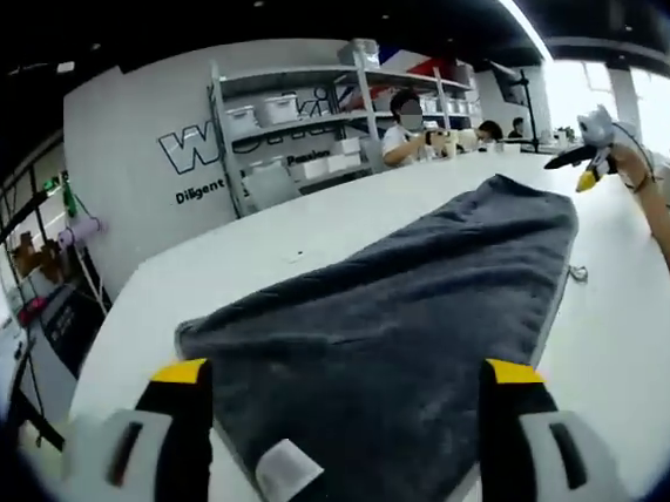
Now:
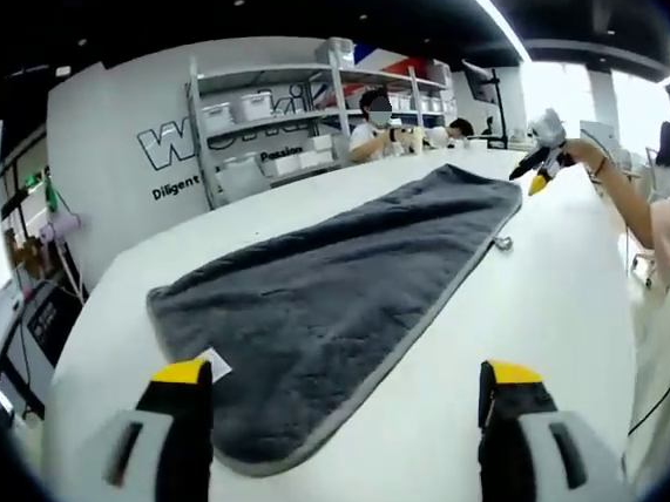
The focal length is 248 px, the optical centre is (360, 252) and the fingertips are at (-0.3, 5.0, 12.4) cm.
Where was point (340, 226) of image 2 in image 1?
[407, 251]
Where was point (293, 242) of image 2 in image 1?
[354, 270]
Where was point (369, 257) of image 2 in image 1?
[447, 292]
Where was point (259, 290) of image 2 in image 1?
[326, 338]
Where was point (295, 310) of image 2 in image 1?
[378, 369]
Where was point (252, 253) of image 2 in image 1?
[304, 284]
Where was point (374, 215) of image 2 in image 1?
[444, 237]
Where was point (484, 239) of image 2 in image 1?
[561, 269]
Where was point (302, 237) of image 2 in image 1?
[363, 264]
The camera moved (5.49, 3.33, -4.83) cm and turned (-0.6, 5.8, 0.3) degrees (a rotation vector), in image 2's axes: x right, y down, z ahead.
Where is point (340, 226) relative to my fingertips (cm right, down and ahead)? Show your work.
Match in image 1: (407, 251)
Lens distortion: small
Corrected for the turn = (407, 251) rotated by (0.6, -5.8, -0.3) degrees = (381, 248)
Shift in x = 381 - 340 = 41 px
Pixels from centre = 381 - 360 = 21 px
Depth = (focal length * move right - pixels from centre * move ahead) / shift = (248 * 5.49 - 21 * (-4.83)) / 41 = (1361.52 - (-101.43)) / 41 = 1462.95 / 41 = 35.7 cm
Right of the camera = (x - centre x) * depth / focal length = (340 - 360) * 35.7 / 248 = -2.9 cm
Down from the camera = (y - centre y) * depth / focal length = (226 - 252) * 35.7 / 248 = -3.7 cm
Offset = (right, down, depth) - fingertips = (-2.9, -3.7, 35.7) - (-0.3, 5.0, 12.4) = (-2.6, -8.7, 23.3) cm
Between the fingers? no
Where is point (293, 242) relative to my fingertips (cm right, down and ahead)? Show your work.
Match in image 1: (354, 270)
Lens distortion: small
Corrected for the turn = (354, 270) rotated by (0.6, -5.8, -0.3) degrees = (329, 268)
Shift in x = 329 - 293 = 36 px
Pixels from centre = 329 - 360 = -31 px
Depth = (focal length * move right - pixels from centre * move ahead) / shift = (248 * 5.49 - (-31) * (-4.83)) / 36 = (1361.52 - 149.73) / 36 = 1211.79 / 36 = 33.7 cm
Right of the camera = (x - centre x) * depth / focal length = (293 - 360) * 33.7 / 248 = -9.1 cm
Down from the camera = (y - centre y) * depth / focal length = (242 - 252) * 33.7 / 248 = -1.4 cm
Offset = (right, down, depth) - fingertips = (-9.1, -1.4, 33.7) - (-0.3, 5.0, 12.4) = (-8.8, -6.4, 21.3) cm
Between the fingers? no
